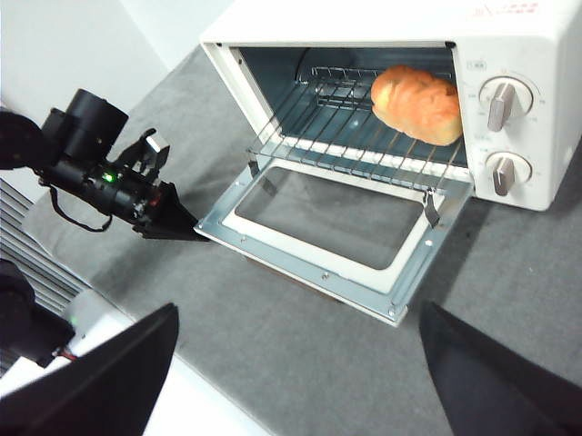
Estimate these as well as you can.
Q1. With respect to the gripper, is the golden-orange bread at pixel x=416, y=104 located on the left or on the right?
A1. Right.

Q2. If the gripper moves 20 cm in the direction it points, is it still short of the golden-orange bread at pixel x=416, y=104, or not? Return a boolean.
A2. True

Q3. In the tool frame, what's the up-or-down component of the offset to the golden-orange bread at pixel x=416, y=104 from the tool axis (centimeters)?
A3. Up: 3.2 cm.

